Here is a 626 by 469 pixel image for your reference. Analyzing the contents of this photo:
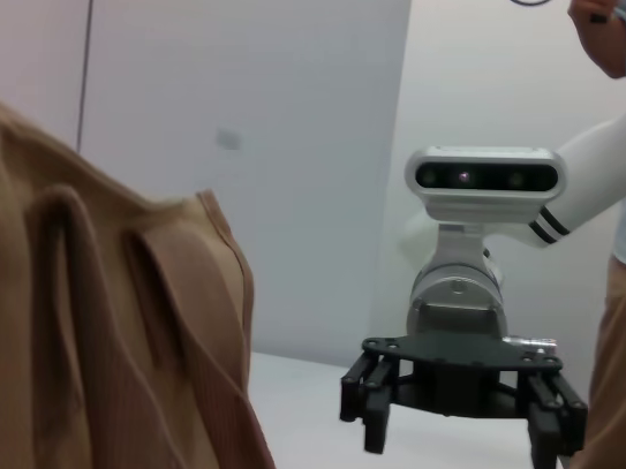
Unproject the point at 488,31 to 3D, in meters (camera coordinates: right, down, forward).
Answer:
(0.392, -0.456, 1.615)

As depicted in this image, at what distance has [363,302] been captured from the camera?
2.891 ft

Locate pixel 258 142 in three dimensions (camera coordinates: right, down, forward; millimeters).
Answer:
(-69, -117, 889)

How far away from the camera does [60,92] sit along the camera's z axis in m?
0.862

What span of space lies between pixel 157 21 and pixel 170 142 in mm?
153

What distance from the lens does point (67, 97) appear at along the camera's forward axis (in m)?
0.880

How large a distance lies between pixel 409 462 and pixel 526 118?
3.862 feet

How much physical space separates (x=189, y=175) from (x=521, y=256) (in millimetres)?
986

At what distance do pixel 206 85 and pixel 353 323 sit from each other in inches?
13.94

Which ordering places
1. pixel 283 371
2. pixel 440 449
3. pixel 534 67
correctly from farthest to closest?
1. pixel 534 67
2. pixel 283 371
3. pixel 440 449

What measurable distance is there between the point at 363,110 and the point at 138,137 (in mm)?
294

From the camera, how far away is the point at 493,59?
161.7cm

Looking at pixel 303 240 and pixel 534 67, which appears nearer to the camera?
pixel 303 240

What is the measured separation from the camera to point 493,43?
5.298 ft

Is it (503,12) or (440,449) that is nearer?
(440,449)

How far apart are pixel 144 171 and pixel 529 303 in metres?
1.061

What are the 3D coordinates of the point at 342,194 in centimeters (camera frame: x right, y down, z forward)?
(3.7, -5.0, 87.8)

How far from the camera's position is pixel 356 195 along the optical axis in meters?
0.876

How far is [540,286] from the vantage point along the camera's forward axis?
1648mm

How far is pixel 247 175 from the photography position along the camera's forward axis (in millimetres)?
896

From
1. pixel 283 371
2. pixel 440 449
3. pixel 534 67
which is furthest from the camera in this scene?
pixel 534 67

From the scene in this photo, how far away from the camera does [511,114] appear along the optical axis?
162.2 cm
